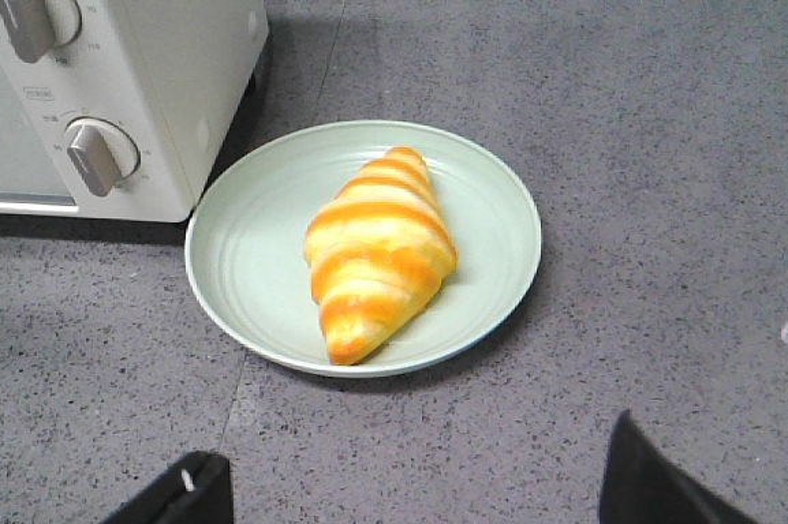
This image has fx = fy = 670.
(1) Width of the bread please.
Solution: 7.5 cm
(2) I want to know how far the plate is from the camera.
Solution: 38.6 cm
